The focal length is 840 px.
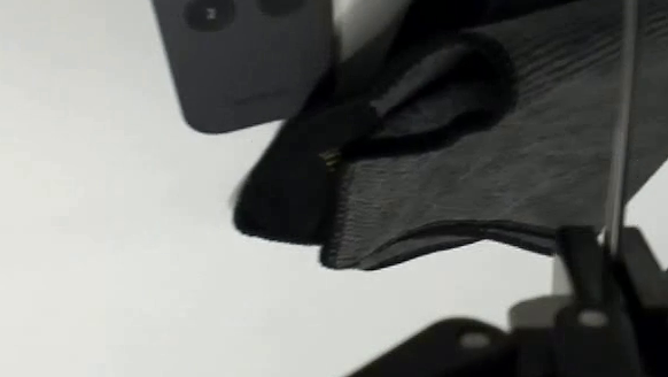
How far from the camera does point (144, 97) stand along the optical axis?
0.819ft

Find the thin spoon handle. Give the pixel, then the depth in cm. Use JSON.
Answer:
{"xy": [630, 27], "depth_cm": 21.7}

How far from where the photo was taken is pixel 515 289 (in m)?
0.449

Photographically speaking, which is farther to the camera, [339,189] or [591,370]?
[339,189]

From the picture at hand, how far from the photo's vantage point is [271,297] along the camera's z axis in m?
0.370

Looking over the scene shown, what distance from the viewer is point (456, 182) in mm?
316

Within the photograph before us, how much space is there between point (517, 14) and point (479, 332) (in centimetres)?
13.8

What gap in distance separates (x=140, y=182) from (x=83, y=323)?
3.47 inches

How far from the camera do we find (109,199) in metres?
0.283

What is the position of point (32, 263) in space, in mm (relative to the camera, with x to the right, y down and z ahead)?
(-100, 25, 299)

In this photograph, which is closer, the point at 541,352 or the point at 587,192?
the point at 541,352

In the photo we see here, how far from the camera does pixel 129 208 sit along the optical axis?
29.0cm

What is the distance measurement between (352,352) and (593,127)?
0.651 ft

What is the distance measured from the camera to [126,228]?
299mm

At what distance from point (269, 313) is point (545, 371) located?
0.270 meters

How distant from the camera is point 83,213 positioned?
285 mm

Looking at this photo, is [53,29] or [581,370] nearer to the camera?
[581,370]

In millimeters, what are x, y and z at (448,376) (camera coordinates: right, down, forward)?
(15, 25, 110)
